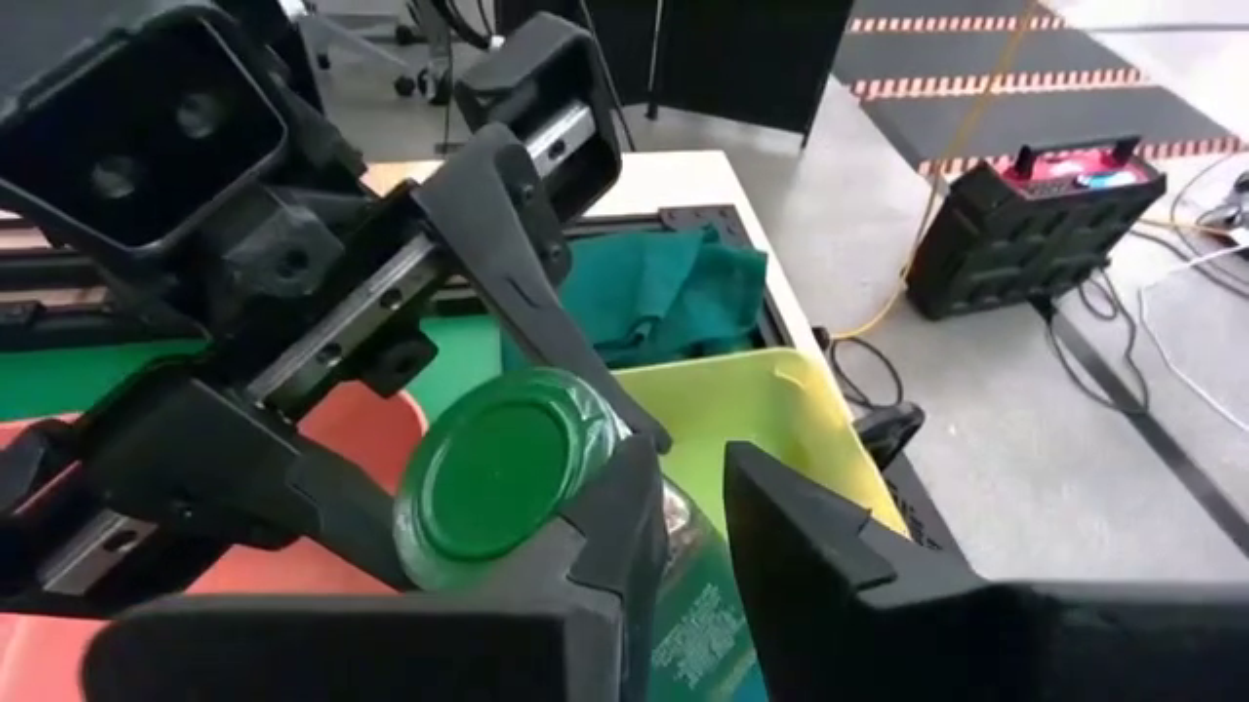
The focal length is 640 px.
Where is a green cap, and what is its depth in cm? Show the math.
Location: (518, 445)
Edge pixels: (401, 557), (583, 383)
Span in the image = √((583 - 401)² + (557 - 383)²) = 252 px
Physical span ≈ 4.3 cm
Depth = focal length · physical span / span in the image = 640 · 4.3 / 252 = 10.9 cm
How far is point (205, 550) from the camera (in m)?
0.159
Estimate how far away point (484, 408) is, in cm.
11.4
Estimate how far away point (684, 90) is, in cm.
212.4
